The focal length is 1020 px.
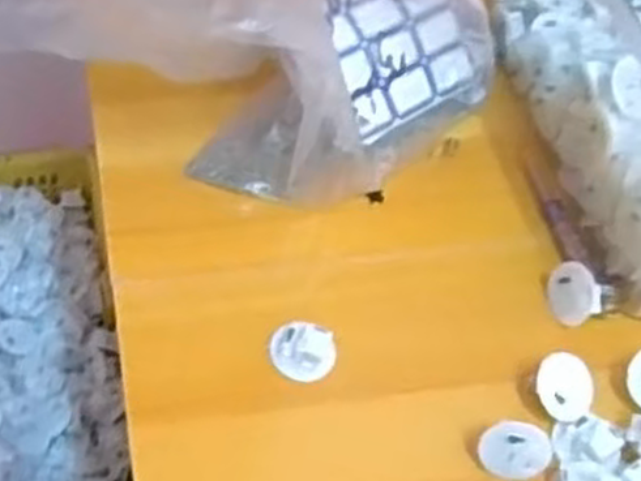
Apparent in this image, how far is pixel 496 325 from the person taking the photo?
1.804 ft

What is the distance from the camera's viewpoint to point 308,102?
0.527 meters

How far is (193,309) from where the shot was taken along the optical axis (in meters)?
0.527

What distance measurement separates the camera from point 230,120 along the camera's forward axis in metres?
0.601

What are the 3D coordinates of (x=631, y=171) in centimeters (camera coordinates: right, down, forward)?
(15.5, -3.5, 52.1)

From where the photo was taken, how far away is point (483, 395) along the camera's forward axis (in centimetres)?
52.0

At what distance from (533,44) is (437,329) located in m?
0.196

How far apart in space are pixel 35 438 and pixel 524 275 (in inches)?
15.52

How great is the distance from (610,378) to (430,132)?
180mm

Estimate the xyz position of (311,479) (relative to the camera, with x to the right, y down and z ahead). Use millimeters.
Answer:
(-5, 113, 485)

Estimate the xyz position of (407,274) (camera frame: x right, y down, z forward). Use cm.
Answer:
(4.8, 1.9, 56.7)

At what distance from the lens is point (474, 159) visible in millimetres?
606

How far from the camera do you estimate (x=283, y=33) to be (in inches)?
18.95

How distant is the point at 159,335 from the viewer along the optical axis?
1.674 feet

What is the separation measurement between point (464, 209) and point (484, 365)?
0.329 feet

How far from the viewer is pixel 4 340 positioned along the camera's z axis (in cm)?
79.3
